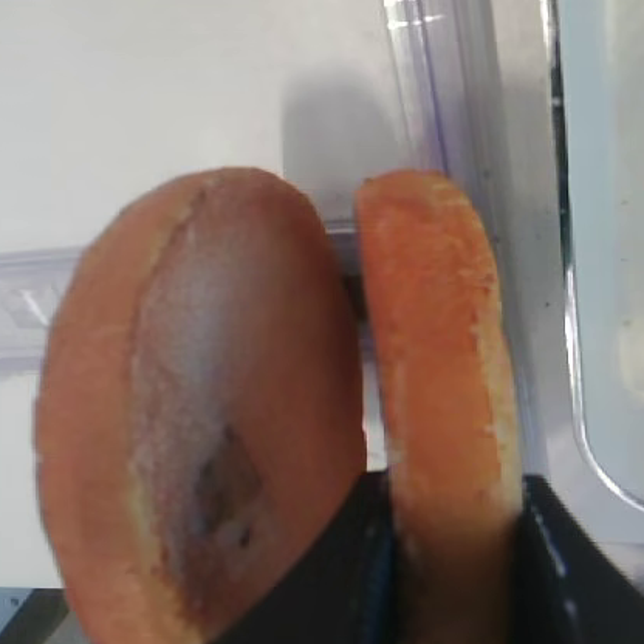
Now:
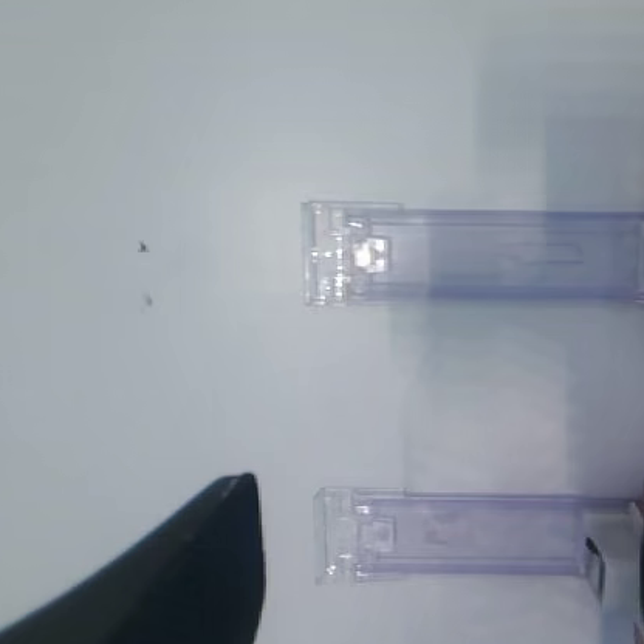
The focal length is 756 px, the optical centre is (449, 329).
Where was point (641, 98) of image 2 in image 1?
out of view
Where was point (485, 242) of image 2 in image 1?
out of view
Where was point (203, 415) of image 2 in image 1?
out of view
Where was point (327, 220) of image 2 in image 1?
out of view
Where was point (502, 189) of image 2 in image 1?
out of view
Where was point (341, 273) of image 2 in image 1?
out of view
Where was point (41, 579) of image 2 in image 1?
out of view
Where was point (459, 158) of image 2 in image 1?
out of view
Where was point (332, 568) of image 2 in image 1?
out of view
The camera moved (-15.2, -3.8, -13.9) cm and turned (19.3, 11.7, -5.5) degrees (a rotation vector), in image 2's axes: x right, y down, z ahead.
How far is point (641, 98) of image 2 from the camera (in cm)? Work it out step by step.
Same point in image 1: out of view, so can't triangulate
Depth ≈ 27.7 cm
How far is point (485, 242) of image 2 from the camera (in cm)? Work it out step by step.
Same point in image 1: out of view, so can't triangulate
Depth ≈ 28.8 cm
